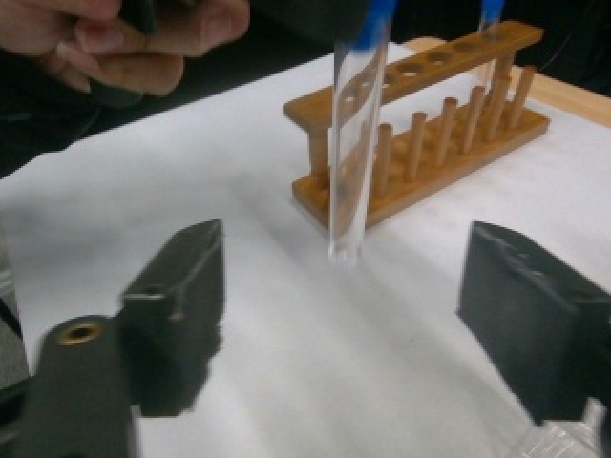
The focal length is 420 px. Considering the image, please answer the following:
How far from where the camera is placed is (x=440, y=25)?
1481 mm

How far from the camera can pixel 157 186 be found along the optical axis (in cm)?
37.1

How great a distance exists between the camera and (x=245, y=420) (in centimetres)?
21.7

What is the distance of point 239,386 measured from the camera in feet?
0.757

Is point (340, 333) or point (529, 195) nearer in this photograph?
point (340, 333)

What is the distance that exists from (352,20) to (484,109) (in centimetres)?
32.8

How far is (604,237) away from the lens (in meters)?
0.292

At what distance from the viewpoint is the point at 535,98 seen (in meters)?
0.476

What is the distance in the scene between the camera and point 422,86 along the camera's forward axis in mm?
303

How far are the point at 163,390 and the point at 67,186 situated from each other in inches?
14.65

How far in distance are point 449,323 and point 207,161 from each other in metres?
0.261

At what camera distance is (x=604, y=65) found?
4.758ft

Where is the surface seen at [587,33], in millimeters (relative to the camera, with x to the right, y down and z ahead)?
(900, -626, 1322)

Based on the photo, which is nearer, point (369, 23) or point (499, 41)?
point (369, 23)

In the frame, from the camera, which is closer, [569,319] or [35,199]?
[569,319]

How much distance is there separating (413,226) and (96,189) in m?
0.279

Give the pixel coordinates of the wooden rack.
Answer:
(432, 144)

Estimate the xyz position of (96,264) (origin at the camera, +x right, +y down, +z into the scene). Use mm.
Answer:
(-155, 26, 307)
